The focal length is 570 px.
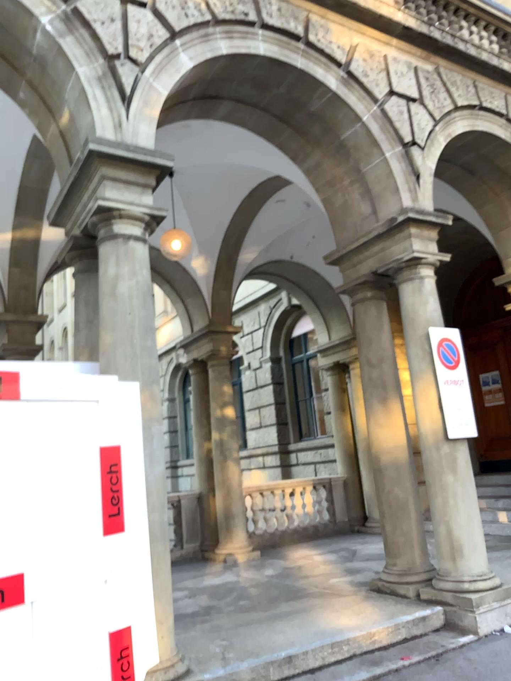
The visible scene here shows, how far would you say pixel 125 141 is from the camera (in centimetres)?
405

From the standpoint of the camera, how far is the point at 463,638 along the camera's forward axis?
4.50 metres

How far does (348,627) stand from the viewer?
442 cm

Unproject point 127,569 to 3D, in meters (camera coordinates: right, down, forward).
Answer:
(-0.73, 1.36, 3.30)

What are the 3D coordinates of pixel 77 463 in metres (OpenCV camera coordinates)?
(-0.98, 0.72, 3.18)

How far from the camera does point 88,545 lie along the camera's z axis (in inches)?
122

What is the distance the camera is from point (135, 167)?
398 cm

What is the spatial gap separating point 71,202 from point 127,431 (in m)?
2.06

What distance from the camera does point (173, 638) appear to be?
13.8 ft

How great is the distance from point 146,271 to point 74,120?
1.58 m

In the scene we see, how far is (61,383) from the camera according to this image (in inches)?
125

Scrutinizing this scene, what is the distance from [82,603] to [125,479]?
0.68 m

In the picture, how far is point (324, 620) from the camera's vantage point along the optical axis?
4.60m

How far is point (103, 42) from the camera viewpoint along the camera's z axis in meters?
4.14

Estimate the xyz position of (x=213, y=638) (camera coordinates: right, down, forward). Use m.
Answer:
(-0.31, 2.27, 4.26)

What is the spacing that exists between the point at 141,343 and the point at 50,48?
91.4 inches

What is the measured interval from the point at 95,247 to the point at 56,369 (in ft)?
3.64
